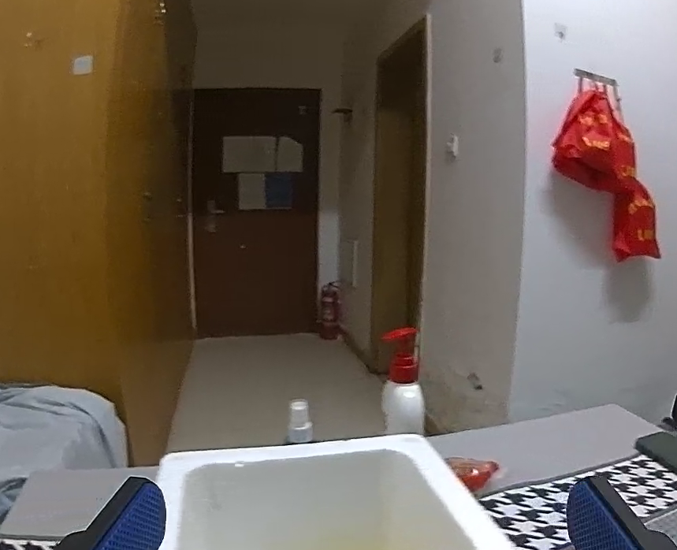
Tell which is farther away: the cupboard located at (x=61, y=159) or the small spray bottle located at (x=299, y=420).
the cupboard
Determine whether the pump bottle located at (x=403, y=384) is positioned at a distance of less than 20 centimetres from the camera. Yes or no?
no
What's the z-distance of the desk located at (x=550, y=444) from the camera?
62 centimetres
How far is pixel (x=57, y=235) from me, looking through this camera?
128 centimetres
